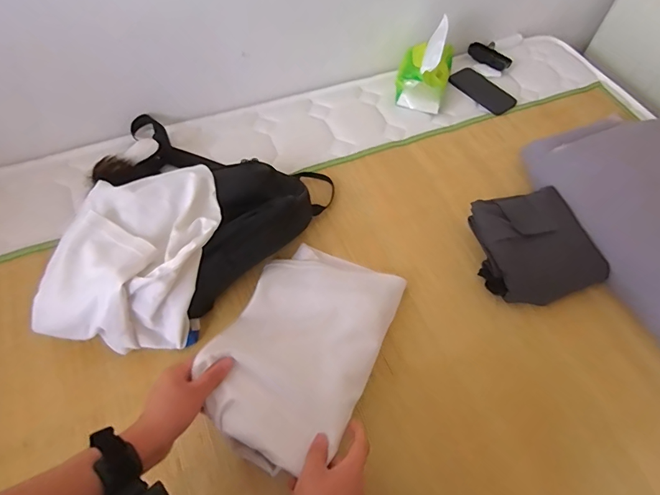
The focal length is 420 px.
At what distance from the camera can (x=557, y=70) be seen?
3.368 feet

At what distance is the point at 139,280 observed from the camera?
21.80 inches

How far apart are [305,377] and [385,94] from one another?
67.5cm

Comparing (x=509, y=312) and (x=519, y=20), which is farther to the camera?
(x=519, y=20)

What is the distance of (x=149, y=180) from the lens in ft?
2.27

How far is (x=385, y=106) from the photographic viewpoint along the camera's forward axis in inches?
36.87

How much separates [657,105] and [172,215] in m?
1.17

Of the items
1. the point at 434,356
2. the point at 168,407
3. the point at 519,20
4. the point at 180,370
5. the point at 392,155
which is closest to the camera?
the point at 168,407

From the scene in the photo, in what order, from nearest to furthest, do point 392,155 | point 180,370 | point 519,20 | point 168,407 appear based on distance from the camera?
point 168,407 < point 180,370 < point 392,155 < point 519,20

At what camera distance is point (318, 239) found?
763 mm

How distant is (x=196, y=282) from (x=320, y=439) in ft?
0.89

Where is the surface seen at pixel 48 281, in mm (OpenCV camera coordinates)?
(-387, 47, 605)

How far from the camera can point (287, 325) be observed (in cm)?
60.2

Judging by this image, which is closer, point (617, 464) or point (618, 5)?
point (617, 464)

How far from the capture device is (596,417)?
582 mm

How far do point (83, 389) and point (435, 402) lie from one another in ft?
1.65

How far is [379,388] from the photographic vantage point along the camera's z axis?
64.0 cm

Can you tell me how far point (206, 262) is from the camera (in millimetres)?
613

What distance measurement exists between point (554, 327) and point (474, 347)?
0.13 meters

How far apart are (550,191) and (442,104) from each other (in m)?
0.35

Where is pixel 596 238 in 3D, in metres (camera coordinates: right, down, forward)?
(0.453, -0.015, 0.692)

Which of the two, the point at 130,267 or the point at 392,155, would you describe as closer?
the point at 130,267

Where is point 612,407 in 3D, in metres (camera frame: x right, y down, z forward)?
(0.406, 0.230, 0.585)
